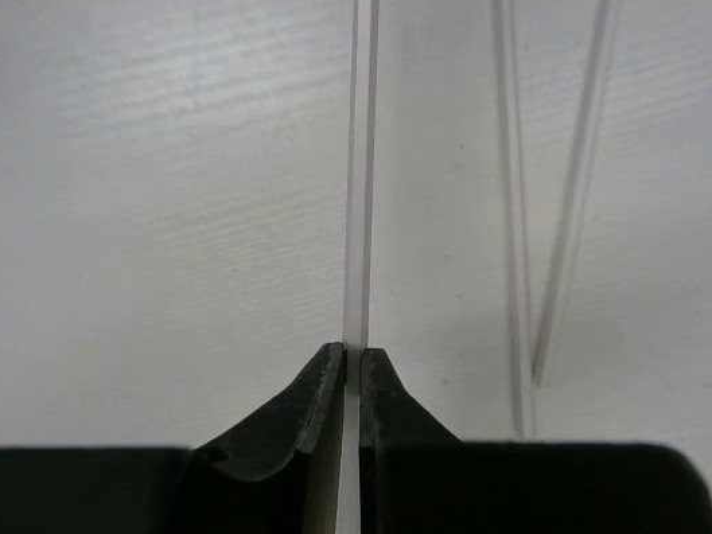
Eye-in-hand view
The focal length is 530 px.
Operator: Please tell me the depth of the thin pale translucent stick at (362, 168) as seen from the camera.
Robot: Depth: 8.5 inches.
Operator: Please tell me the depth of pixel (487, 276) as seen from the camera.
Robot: Depth: 8.7 inches.
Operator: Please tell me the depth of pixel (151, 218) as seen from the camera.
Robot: Depth: 8.8 inches.
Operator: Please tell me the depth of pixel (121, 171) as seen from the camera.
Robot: Depth: 8.7 inches.
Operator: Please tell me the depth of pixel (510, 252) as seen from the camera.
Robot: Depth: 8.7 inches.
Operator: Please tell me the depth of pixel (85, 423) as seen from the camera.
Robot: Depth: 9.5 inches.
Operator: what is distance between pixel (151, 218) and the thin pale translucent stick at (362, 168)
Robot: Around 3.6 inches.
